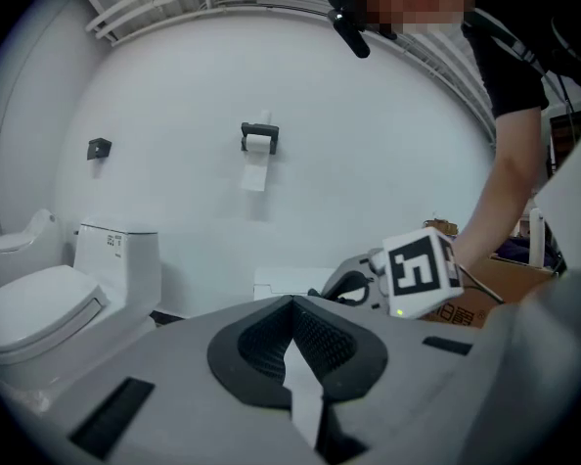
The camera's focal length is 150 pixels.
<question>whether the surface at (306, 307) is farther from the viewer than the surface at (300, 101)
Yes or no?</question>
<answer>No.</answer>
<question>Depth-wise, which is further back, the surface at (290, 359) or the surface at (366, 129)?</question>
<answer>surface at (366, 129)</answer>
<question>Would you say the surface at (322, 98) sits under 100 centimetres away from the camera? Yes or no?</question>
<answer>Yes.</answer>
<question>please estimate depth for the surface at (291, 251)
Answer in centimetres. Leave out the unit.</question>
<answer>71.0</answer>
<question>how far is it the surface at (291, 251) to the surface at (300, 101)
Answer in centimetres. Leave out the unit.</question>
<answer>78.9</answer>
